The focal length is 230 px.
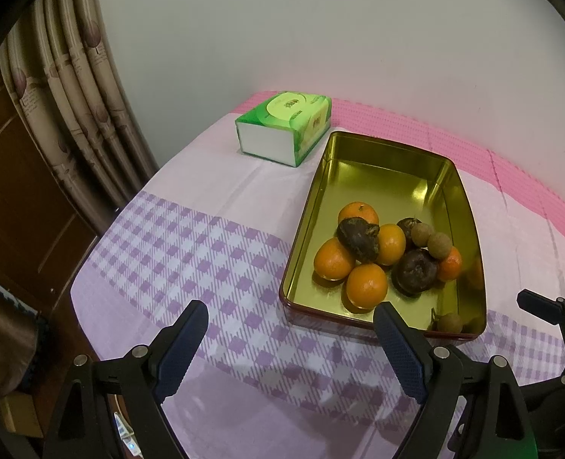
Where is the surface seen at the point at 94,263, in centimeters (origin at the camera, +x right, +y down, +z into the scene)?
(-25.9, 4.4, 24.2)

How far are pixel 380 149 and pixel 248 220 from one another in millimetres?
198

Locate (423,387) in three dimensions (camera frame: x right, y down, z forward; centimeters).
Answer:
(4.5, 5.1, 5.2)

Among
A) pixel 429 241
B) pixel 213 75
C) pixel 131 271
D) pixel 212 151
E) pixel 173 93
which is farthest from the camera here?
pixel 173 93

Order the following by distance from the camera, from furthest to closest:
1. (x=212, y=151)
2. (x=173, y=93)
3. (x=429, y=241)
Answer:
(x=173, y=93) > (x=212, y=151) > (x=429, y=241)

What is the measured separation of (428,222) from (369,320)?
0.147 meters

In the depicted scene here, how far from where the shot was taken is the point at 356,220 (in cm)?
18.7

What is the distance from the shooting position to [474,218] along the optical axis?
0.807ft

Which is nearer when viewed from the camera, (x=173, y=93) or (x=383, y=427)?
(x=383, y=427)

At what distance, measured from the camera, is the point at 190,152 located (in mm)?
366

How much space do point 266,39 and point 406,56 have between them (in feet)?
1.010

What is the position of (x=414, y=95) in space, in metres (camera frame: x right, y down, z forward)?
(0.269, -0.283, 0.368)

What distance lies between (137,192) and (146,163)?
0.479 feet

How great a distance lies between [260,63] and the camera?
46.3 cm

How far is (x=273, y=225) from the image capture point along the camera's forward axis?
0.830ft

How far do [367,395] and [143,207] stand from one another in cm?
35.0

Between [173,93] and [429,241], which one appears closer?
[429,241]

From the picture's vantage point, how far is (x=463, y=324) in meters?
0.157

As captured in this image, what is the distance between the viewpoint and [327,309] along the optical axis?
19.5cm

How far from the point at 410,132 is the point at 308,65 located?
267mm

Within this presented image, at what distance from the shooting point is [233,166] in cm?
32.9

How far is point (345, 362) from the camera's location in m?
0.167

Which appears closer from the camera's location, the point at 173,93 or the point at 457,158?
the point at 457,158
